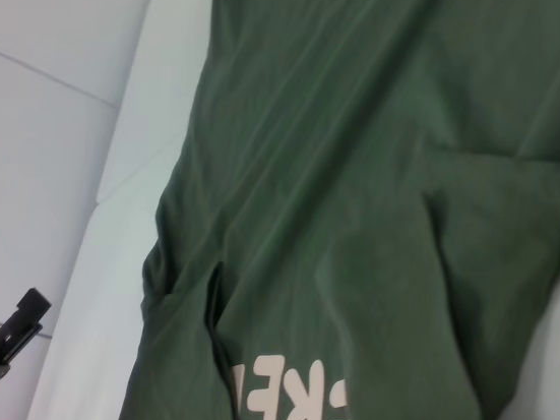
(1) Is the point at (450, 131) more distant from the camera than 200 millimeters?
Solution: Yep
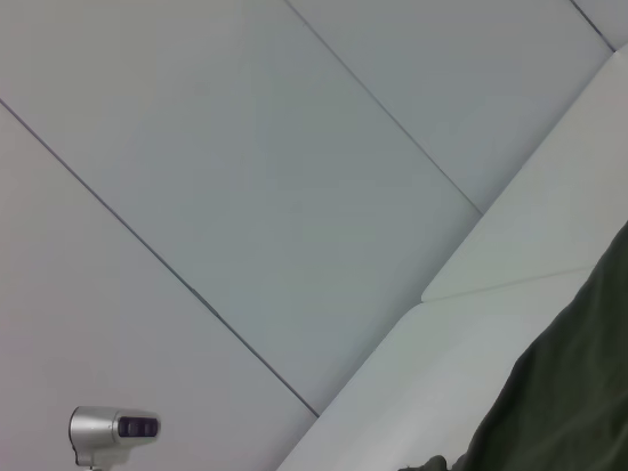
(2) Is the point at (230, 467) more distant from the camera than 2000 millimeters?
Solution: Nope
